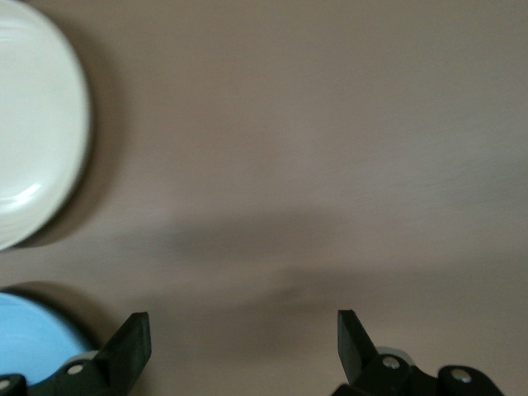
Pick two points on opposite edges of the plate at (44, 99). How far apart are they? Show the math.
True size ≈ 15.5 cm
Edges: (44, 16), (44, 223)
Size in pixels = 223 - 16 = 207 px
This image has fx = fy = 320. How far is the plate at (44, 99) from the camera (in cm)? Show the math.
Distance = focal length × true size / size in pixels = 320 × 15.5 / 207 = 24.0 cm
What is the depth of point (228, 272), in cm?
22.5
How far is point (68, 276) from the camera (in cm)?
24.6
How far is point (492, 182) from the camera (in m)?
0.199
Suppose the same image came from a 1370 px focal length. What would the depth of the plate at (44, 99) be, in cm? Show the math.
Distance = focal length × true size / size in pixels = 1370 × 15.5 / 207 = 102.6 cm
